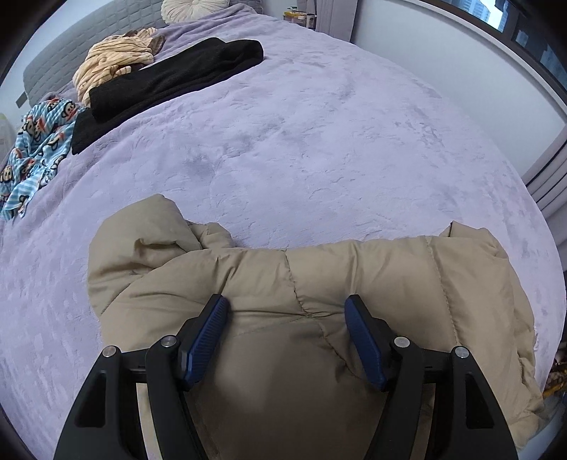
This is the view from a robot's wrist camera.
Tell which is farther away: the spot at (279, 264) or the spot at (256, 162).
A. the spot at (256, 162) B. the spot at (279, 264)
A
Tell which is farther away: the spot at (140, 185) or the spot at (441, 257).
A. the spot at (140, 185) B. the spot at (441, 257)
A
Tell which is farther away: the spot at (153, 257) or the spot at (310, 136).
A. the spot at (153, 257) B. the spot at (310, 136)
B
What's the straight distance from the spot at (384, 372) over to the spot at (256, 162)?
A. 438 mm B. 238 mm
B
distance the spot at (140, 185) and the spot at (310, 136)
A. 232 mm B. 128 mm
A
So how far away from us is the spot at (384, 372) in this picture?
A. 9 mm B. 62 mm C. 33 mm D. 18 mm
B
